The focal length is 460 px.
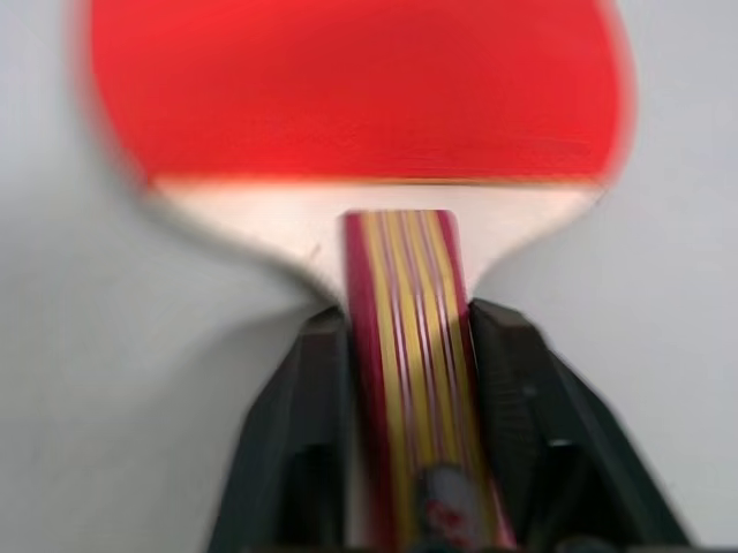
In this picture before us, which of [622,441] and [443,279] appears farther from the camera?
[443,279]

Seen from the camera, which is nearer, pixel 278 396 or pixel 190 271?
pixel 278 396

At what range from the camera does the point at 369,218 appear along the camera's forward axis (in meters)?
0.097

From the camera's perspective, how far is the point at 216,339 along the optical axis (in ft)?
0.348

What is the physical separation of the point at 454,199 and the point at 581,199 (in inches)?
1.40

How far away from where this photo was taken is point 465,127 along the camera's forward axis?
0.112m

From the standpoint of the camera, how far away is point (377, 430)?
79 millimetres

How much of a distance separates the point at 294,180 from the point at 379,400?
0.169 ft

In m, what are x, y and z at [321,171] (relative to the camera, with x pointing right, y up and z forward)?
(-0.009, 0.024, 0.103)

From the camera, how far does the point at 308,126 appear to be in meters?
0.104

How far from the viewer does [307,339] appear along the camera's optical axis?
7.6cm

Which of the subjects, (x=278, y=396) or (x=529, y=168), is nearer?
(x=278, y=396)

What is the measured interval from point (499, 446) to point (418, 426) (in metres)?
0.014

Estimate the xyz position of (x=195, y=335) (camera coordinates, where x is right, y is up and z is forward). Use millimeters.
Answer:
(-39, -14, 105)

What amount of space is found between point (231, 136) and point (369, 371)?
0.059 m

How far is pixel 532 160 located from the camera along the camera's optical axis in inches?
4.48

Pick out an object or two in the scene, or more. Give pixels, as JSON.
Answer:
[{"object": "table tennis paddle", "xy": [356, 92]}]

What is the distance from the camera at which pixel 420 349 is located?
0.276 ft
